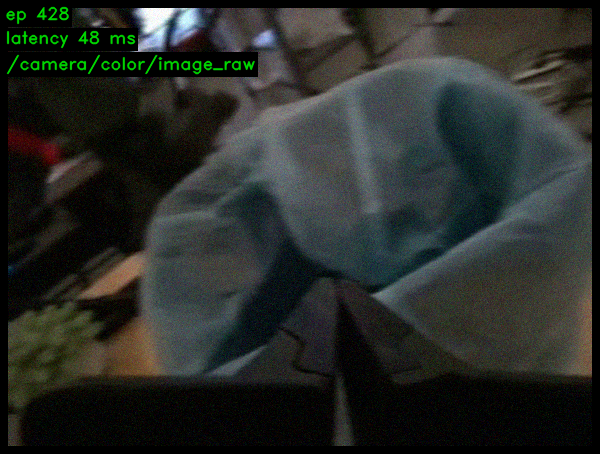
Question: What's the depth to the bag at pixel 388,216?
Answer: 26.3 cm

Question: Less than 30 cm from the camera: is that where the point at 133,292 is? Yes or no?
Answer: no

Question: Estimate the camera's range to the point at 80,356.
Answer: 55.8 cm

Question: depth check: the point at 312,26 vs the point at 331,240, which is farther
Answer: the point at 312,26

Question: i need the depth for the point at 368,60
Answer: 289.0 cm

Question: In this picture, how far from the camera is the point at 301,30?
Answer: 258.9 cm

